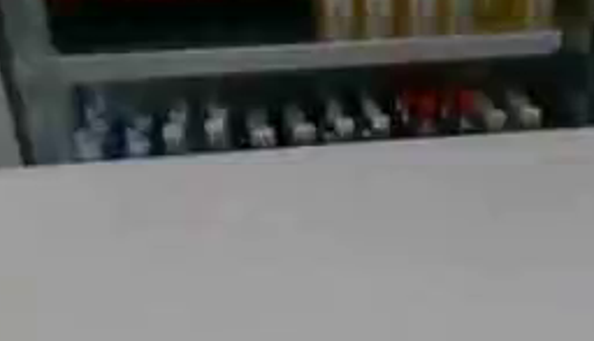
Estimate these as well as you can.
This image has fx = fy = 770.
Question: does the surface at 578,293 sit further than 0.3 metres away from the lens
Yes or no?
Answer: yes

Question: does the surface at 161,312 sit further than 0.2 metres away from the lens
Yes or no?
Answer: yes

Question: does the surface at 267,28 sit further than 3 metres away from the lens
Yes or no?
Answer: no

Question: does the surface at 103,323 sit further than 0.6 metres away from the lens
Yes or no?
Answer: no

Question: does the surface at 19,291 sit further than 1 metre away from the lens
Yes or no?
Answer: no

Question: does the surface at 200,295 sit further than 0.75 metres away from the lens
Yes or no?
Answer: no

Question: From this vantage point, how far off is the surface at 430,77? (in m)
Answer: 1.485

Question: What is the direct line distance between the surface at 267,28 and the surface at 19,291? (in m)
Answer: 0.939

